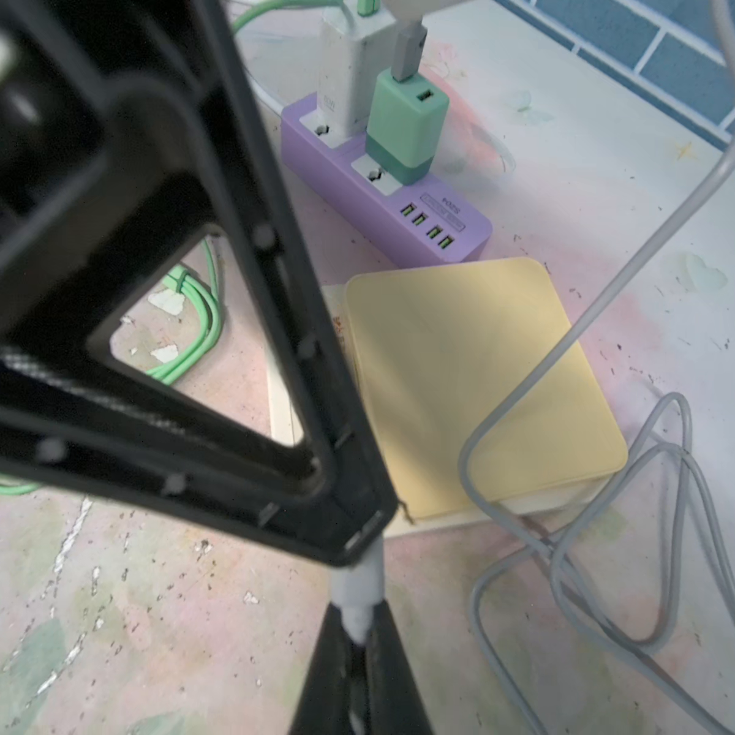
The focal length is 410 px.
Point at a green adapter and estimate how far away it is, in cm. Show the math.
Pixel: (409, 105)
Endpoints: (369, 117), (439, 136)
Apparent span = sqrt((439 - 369)^2 + (136 - 117)^2) = 73 px
True span ≈ 4.4 cm
Distance = focal length * true span / apparent span = 410 * 4.4 / 73 = 24.7 cm
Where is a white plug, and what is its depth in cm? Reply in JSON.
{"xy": [356, 39], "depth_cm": 22.6}
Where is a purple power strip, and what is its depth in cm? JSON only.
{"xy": [372, 210], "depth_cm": 27.2}
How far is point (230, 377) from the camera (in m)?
0.235
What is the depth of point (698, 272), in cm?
32.3
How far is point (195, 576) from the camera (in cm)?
19.3
